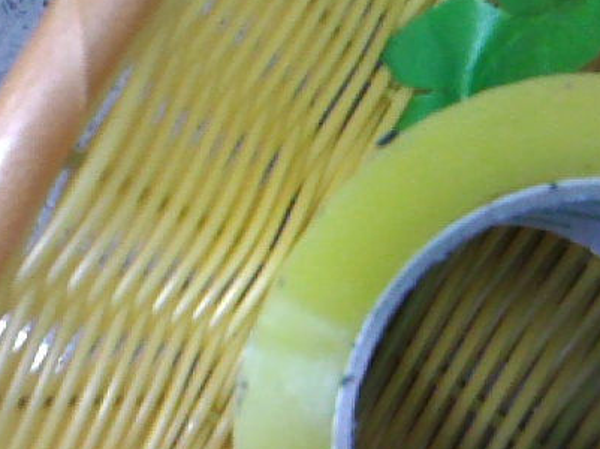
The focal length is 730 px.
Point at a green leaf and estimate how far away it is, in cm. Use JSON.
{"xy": [433, 54], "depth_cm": 15.3}
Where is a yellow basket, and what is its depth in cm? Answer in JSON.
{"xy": [103, 324], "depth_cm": 12.7}
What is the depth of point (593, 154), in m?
0.113
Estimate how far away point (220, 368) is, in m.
0.156
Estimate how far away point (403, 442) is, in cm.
16.4
